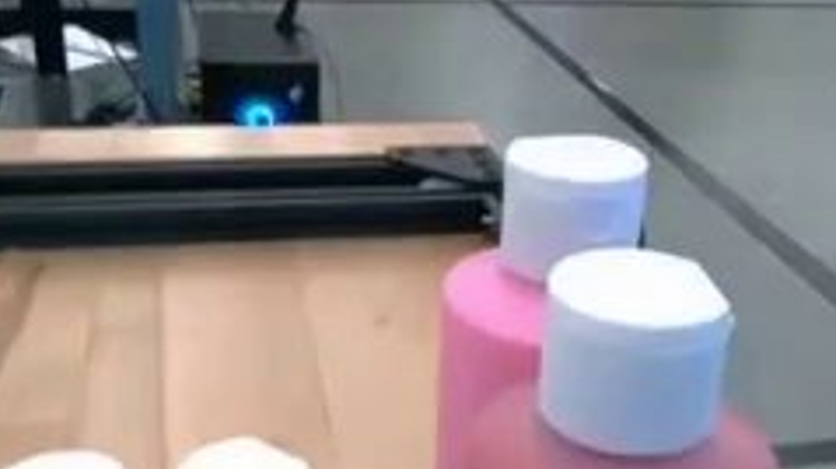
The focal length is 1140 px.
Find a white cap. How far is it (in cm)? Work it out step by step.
Position in the image: (634, 302)
Opposite edges: (623, 451), (647, 253)
Span in pixels = √((647 - 623)² + (451 - 253)²) = 199 px
Physical span ≈ 3.0 cm
Distance = focal length · physical span / span in pixels = 1140 · 3.0 / 199 = 17.2 cm
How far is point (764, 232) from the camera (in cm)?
292.5
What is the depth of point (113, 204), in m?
0.571
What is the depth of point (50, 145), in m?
0.675
